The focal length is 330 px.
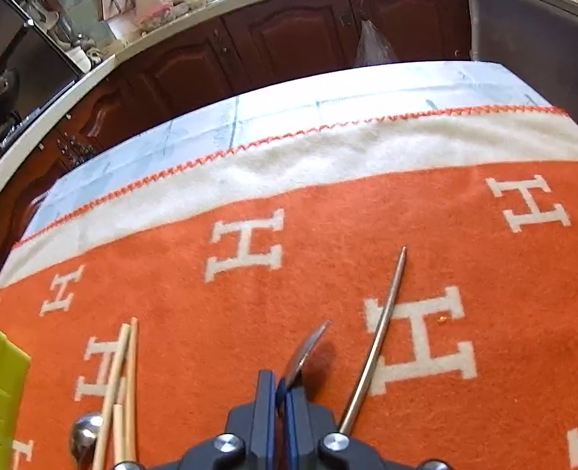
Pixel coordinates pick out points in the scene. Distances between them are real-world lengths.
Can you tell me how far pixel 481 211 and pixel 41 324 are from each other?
32.8 cm

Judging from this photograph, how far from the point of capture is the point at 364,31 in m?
0.807

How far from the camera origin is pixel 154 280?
0.191 meters

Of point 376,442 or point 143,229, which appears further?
point 143,229

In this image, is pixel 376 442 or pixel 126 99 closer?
pixel 376 442

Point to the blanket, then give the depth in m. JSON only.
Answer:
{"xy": [436, 227], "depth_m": 0.159}

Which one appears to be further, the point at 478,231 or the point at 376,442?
the point at 478,231

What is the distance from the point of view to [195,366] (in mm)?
143

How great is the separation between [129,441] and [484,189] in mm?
239

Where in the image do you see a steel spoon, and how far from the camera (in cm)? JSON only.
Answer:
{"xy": [304, 353], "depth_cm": 12.0}

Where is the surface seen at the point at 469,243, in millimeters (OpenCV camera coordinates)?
(92, 1, 147)

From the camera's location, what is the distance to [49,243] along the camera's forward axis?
28.7 cm

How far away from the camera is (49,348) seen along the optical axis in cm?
18.3

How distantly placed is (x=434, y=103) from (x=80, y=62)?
1.029 metres

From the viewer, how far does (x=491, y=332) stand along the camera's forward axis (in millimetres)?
115

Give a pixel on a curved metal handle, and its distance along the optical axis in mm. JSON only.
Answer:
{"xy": [375, 348], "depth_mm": 124}

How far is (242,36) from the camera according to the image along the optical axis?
827mm

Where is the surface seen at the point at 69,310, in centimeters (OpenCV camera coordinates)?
(-16.9, 5.1, 20.2)

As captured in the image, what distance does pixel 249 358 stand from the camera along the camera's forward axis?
0.139 m

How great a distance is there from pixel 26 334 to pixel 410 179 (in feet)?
1.068
